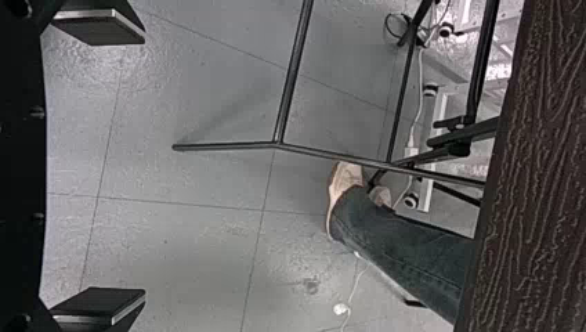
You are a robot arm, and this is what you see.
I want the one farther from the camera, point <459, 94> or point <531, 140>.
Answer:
point <459, 94>
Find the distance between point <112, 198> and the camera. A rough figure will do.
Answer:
64 cm
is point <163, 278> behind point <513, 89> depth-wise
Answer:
yes
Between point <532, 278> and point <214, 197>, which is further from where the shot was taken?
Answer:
point <214, 197>
